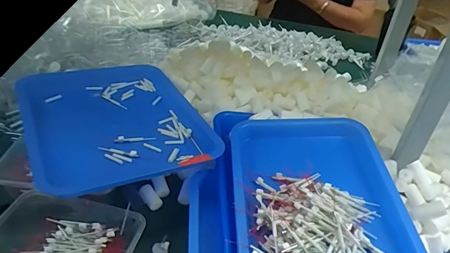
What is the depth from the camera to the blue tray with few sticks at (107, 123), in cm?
61.7
